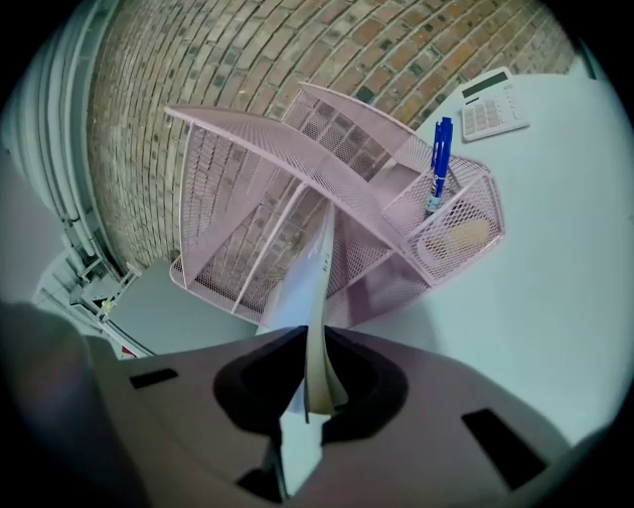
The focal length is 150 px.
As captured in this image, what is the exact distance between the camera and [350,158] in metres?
0.405

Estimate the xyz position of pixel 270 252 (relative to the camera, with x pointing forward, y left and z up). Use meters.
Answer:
(0.669, 0.212, 0.007)

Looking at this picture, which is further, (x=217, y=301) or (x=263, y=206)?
(x=263, y=206)

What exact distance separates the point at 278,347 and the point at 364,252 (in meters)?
0.099

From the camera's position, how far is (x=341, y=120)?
33.7cm

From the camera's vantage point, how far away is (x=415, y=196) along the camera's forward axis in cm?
12.7

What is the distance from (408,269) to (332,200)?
5.73 inches

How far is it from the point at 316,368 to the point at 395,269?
0.158 metres

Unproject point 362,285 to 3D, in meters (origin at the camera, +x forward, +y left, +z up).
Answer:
(0.234, -0.073, -0.051)

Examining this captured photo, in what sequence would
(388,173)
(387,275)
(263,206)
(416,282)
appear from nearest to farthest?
(416,282), (387,275), (388,173), (263,206)

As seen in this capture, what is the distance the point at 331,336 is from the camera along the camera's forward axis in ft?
0.306

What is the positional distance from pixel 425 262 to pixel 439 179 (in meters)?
0.075

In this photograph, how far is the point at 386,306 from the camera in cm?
18.0

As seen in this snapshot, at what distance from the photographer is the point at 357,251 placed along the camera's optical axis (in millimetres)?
137

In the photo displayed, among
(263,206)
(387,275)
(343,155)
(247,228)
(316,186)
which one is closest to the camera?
(316,186)

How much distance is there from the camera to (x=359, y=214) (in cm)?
9.6

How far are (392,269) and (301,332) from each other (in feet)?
0.509

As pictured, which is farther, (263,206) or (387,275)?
(263,206)

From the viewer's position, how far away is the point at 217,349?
0.199 feet

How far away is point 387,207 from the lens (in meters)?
0.141

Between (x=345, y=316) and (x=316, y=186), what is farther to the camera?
(x=345, y=316)

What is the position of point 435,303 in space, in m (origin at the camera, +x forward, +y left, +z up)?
(0.131, -0.123, -0.052)

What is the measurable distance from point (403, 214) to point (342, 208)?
0.082 metres
